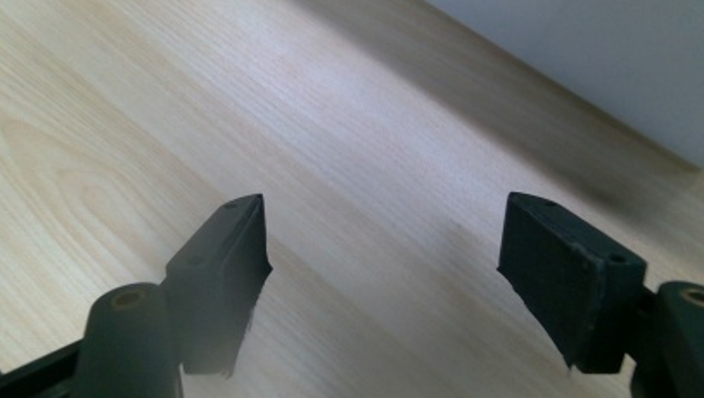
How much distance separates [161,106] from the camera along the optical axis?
0.507 ft

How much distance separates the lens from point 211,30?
15.6 cm

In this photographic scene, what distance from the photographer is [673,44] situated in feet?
0.30

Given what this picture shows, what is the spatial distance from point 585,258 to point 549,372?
0.263 ft

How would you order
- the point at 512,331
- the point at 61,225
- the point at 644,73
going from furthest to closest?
the point at 61,225 > the point at 512,331 > the point at 644,73

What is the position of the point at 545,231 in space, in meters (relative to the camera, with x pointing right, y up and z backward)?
(0.042, -0.007, -0.081)

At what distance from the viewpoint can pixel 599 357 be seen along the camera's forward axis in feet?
0.23

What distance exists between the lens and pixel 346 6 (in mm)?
151

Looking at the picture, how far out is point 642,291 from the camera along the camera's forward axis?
66mm

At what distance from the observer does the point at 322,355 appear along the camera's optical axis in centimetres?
13.6

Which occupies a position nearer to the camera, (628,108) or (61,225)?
(628,108)

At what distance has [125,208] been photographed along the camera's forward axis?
0.15 meters

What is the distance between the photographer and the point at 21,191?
0.513 ft

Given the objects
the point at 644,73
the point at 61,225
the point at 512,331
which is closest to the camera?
the point at 644,73

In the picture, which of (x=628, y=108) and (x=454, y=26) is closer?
(x=628, y=108)

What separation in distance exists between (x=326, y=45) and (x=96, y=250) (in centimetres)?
12.4

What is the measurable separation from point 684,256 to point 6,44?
0.29m

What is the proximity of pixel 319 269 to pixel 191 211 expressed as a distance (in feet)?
0.18

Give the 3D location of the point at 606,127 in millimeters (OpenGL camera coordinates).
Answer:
(92, 26, -135)

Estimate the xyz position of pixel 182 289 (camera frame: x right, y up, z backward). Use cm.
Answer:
(-3.0, -1.6, -6.6)

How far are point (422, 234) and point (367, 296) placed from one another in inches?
1.19

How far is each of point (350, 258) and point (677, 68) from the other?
0.11 m
